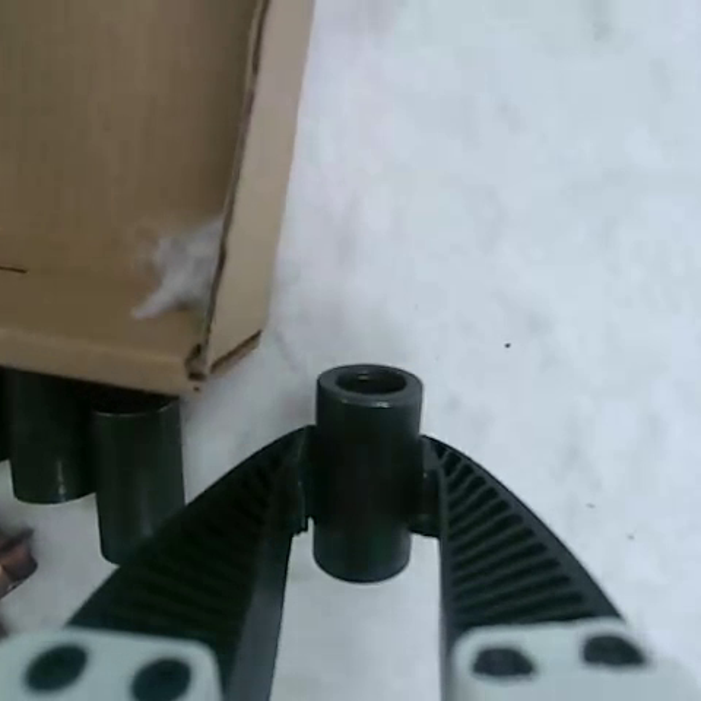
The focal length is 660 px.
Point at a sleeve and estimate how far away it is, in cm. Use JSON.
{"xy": [368, 424], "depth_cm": 10.9}
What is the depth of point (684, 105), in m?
0.113
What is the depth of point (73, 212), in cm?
12.6
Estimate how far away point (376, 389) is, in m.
0.121
